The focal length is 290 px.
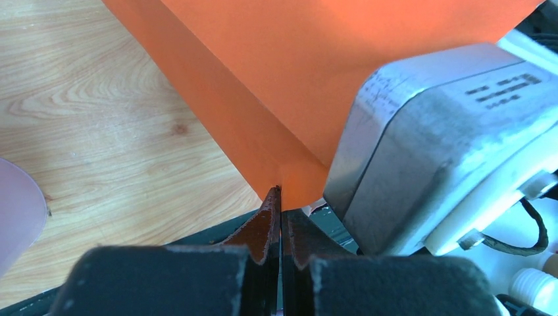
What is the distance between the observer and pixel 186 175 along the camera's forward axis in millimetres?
302

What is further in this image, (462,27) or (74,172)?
(74,172)

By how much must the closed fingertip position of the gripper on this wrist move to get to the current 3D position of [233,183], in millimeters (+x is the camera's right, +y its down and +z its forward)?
(-56, 8, 175)

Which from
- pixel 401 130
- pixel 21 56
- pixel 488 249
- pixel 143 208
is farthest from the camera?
pixel 488 249

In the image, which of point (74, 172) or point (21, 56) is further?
point (74, 172)

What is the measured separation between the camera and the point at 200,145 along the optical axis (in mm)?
301

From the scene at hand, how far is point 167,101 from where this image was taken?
27.9 centimetres

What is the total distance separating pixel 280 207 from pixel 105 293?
90 mm

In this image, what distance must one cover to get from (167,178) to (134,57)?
0.120 metres

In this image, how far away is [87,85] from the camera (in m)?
0.251

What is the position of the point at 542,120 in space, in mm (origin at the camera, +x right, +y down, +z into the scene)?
(57, -9, 62)

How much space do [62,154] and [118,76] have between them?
8.7cm

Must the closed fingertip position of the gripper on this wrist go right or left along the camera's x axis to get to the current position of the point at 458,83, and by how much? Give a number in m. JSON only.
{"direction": "right", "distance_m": 0.044}

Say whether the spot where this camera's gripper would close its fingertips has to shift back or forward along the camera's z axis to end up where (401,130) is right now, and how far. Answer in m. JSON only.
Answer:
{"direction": "back", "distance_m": 0.082}

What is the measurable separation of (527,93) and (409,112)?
0.100 feet

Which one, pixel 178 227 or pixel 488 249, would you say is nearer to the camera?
pixel 178 227

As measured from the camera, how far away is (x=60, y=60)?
0.240 m

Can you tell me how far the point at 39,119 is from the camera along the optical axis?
0.797ft

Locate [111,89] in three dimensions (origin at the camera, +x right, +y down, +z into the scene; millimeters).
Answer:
(-159, -65, 259)

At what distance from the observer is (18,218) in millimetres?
212

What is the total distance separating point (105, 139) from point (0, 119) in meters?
0.075

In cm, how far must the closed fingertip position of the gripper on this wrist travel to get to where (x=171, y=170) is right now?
18.6

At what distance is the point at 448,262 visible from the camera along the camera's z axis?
3.3cm

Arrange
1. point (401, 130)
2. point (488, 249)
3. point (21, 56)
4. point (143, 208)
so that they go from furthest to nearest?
1. point (488, 249)
2. point (143, 208)
3. point (21, 56)
4. point (401, 130)

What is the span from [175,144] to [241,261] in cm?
28.0

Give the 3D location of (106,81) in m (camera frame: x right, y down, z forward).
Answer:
(-0.161, -0.072, 0.256)

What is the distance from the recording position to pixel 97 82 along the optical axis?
254mm
